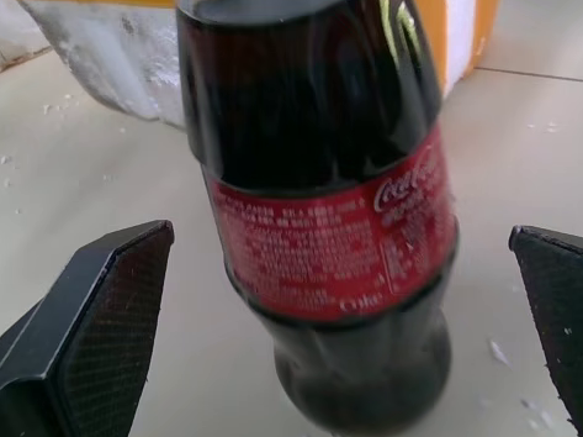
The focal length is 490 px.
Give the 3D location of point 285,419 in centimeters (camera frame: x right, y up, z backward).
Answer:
(-0.2, -6.4, -15.5)

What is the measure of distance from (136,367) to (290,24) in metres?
0.059

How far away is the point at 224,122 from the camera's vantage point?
84 millimetres

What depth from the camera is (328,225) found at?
8.5 cm

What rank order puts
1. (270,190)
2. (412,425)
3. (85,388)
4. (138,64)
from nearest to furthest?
(85,388), (270,190), (412,425), (138,64)

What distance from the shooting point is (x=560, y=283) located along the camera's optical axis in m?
0.087

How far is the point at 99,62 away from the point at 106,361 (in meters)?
0.259

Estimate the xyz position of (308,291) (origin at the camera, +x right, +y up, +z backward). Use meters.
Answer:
(0.003, -0.014, -0.093)

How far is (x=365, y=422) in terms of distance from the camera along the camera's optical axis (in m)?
0.146

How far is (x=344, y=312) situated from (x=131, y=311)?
4.0 cm

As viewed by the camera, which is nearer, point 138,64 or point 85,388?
point 85,388

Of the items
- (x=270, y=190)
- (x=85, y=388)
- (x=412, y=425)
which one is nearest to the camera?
(x=85, y=388)

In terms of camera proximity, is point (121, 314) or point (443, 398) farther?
point (443, 398)

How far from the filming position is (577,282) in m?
0.081

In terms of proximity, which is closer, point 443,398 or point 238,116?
point 238,116

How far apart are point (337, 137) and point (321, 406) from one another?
0.101 m

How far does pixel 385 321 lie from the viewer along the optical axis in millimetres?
100

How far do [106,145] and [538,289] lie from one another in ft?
0.939

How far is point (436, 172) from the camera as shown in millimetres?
93

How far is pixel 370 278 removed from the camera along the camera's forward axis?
9.1cm

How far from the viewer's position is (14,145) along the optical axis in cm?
34.8

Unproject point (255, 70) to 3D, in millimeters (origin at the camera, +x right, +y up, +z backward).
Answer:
(-6, 24, -78)

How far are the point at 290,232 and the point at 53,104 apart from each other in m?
0.363
